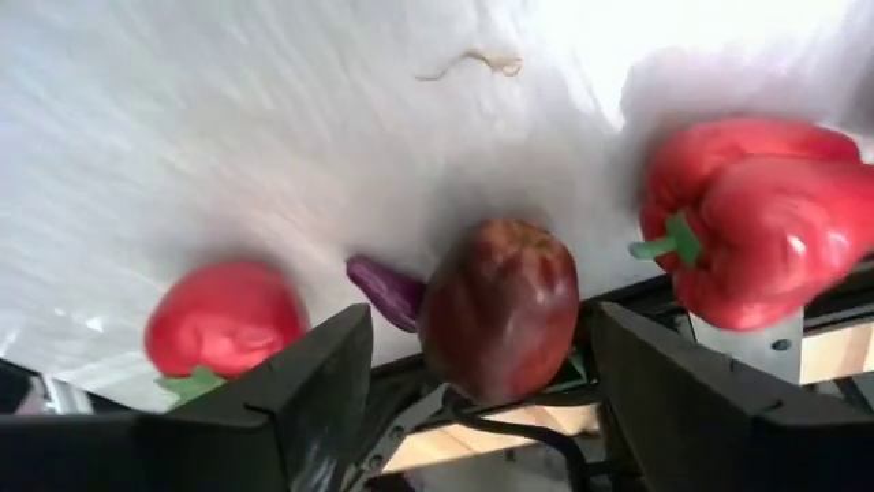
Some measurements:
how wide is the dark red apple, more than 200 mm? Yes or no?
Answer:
no
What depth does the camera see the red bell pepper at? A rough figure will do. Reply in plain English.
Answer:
Its depth is about 136 mm.
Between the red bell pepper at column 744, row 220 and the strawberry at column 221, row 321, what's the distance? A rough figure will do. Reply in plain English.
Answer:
They're about 192 mm apart.
